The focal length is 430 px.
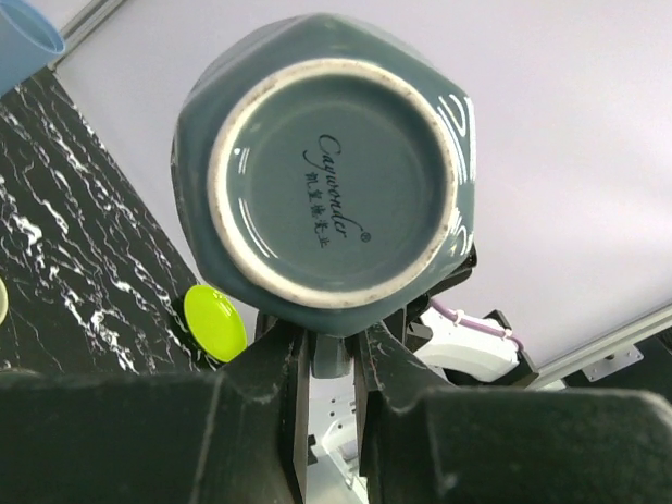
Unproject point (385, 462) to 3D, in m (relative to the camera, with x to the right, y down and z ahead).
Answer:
(0.008, 0.034, 0.068)

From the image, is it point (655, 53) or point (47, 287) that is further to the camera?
point (655, 53)

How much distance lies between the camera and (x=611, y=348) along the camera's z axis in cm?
76.4

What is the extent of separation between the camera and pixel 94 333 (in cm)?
53.0

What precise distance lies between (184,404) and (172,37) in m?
0.898

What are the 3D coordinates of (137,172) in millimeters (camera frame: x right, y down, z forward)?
(-392, -157, 838)

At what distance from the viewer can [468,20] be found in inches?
27.74

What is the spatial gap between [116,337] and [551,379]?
29.48 inches

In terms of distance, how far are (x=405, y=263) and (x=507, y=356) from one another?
0.455 meters

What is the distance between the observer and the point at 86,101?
0.828 meters

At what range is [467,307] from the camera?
0.802 meters

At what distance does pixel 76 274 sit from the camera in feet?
1.828

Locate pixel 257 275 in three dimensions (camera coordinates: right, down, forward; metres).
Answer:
(-0.014, 0.004, 0.078)

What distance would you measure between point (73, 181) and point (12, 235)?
6.64 inches

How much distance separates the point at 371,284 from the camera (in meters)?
0.083

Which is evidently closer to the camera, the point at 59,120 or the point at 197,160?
the point at 197,160

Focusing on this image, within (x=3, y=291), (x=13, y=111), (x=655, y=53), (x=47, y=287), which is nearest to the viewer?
(x=3, y=291)

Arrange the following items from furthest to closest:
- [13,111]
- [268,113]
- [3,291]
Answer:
1. [13,111]
2. [3,291]
3. [268,113]

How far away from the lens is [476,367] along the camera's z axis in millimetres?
478

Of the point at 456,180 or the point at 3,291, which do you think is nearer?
the point at 456,180

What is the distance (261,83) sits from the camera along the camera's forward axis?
7.4cm

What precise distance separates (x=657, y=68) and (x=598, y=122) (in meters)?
0.114

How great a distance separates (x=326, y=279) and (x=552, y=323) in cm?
82.1
